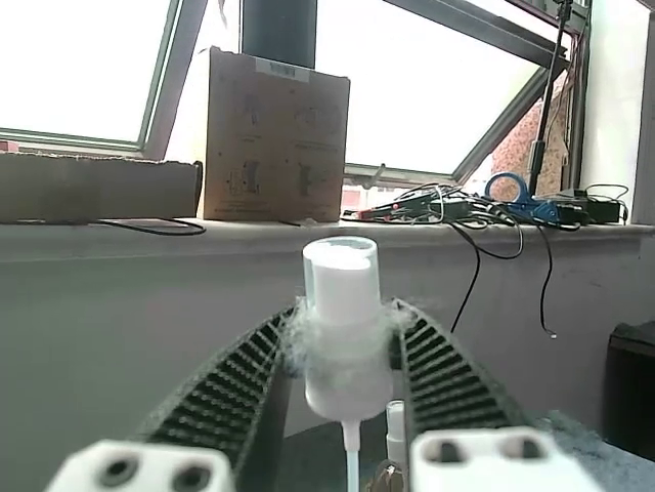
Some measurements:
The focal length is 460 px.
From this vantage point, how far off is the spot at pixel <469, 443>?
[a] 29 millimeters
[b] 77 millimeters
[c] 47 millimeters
[b]

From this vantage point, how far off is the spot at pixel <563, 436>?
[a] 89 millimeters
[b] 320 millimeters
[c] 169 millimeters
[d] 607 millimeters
[d]

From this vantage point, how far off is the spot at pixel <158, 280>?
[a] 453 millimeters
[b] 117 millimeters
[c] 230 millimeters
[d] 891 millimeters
[a]

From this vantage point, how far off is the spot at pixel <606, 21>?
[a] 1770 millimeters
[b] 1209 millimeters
[b]

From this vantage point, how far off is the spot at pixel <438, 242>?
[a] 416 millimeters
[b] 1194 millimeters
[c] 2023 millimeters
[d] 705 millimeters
[d]

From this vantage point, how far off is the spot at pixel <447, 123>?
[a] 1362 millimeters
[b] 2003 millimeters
[a]

